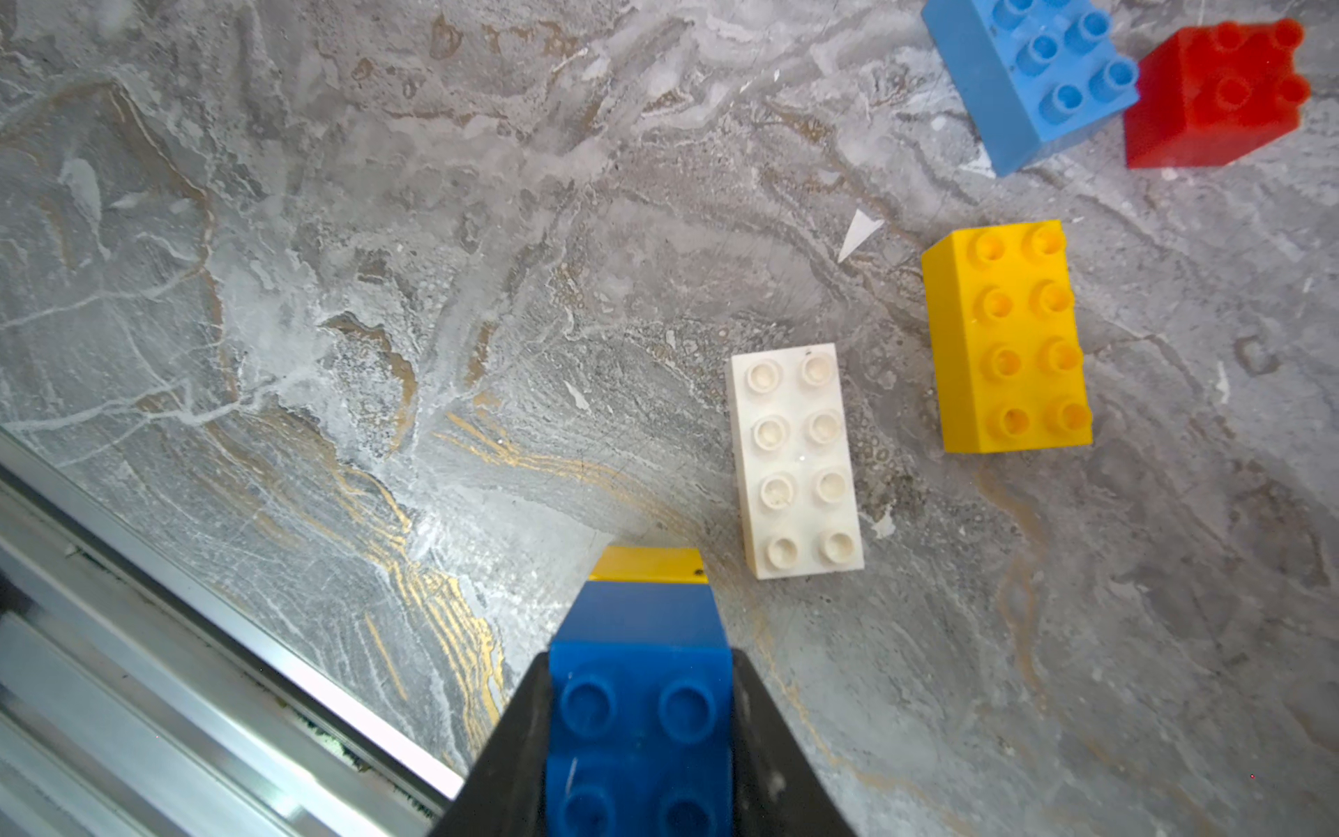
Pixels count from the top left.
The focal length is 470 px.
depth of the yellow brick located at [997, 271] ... 5.6in
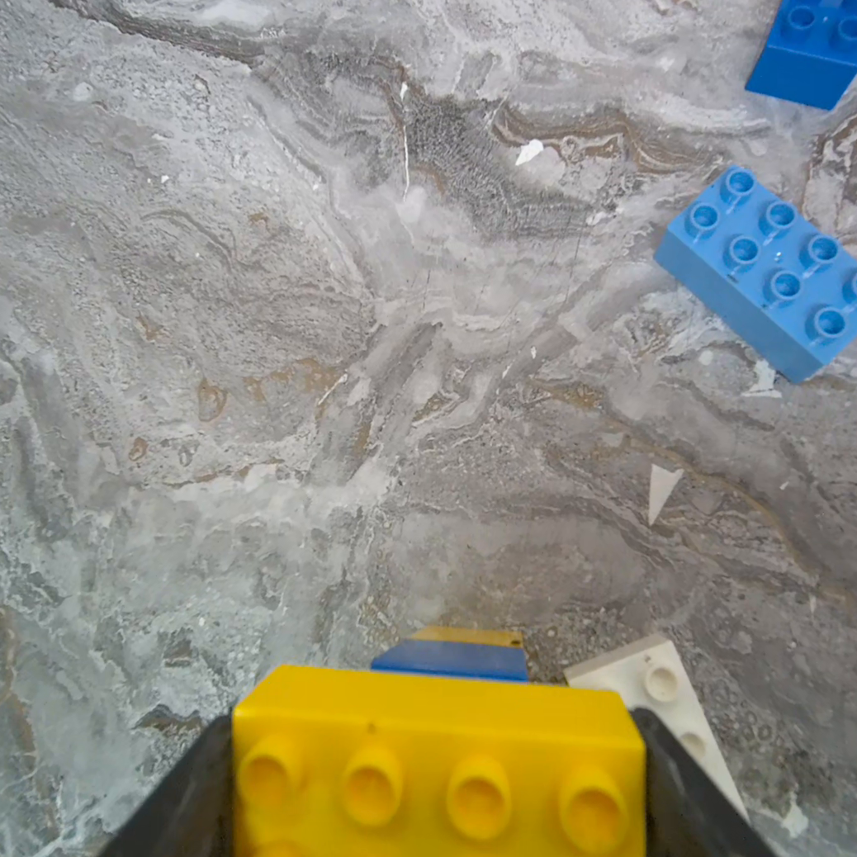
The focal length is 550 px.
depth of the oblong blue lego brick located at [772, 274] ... 7.0in
